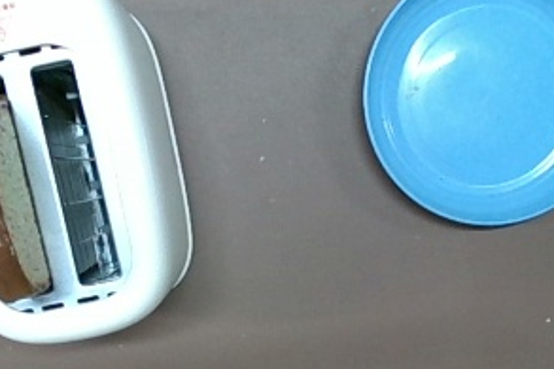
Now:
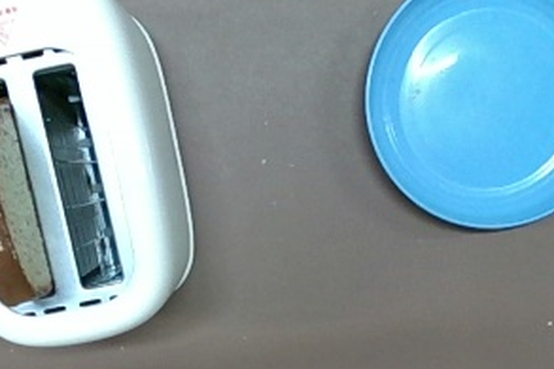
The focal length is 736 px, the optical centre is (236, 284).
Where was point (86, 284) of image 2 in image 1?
[84, 281]
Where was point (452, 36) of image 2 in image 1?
[450, 33]
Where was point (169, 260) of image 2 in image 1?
[167, 257]
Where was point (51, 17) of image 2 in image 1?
[49, 14]
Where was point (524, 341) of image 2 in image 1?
[523, 338]
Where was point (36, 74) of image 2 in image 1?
[34, 71]
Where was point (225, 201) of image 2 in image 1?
[224, 198]
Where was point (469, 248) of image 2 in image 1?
[468, 245]
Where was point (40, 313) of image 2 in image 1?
[38, 309]
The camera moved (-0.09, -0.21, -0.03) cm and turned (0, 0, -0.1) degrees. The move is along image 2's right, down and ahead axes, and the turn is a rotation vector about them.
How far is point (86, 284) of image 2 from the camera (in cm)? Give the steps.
Same point in image 1: (84, 281)
Lens distortion: small
With the camera's turn undone = (84, 281) rotated by (0, 0, 0.1) degrees = (84, 281)
Parallax in y = 281 - 284 = -3 px, too small to triangulate
Depth ≈ 44.3 cm
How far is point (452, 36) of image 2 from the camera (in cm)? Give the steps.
Same point in image 1: (450, 33)
Lens distortion: small
With the camera's turn undone = (450, 33) rotated by (0, 0, 0.1) degrees = (450, 33)
Parallax in y = 33 - 36 = -3 px, too small to triangulate
Depth ≈ 55.9 cm
